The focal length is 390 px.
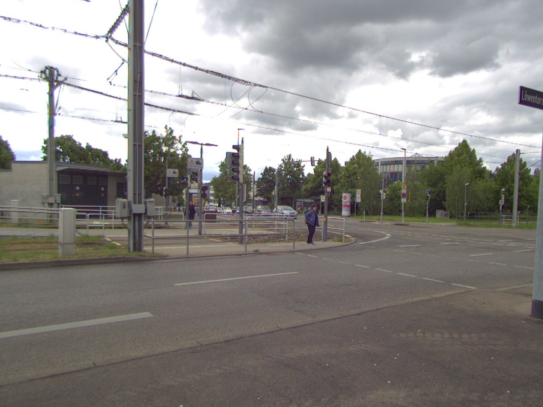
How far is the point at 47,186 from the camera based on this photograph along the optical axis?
21.8 metres

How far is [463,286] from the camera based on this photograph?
693 centimetres

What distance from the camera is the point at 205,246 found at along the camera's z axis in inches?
506

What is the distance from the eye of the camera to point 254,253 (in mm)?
11512

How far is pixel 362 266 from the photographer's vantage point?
970 cm

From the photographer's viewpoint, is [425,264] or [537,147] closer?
[537,147]

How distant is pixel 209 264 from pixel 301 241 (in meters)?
6.37

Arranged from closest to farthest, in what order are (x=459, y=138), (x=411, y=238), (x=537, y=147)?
(x=537, y=147), (x=411, y=238), (x=459, y=138)

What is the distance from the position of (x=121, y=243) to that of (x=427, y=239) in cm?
1332

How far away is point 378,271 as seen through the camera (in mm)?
9100

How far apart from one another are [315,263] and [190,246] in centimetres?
481

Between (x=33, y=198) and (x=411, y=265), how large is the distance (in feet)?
85.6

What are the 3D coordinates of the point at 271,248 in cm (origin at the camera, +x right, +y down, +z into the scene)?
(-2, 138, 1268)

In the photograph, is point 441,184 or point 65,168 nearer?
point 65,168

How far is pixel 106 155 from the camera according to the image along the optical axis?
60.2 meters

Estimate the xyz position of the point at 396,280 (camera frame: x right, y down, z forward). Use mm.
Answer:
(2502, 1485, 7960)

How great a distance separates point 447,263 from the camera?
10477 mm

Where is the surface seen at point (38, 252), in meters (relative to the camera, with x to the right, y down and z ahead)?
(-5.93, 1.20, 9.85)

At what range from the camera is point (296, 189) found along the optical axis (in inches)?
3010

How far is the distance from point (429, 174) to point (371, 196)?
10658mm

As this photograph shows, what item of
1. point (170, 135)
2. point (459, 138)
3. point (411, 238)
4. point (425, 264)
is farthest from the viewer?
point (459, 138)

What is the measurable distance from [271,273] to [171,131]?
27.0 metres

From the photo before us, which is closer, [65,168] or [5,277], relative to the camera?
[5,277]
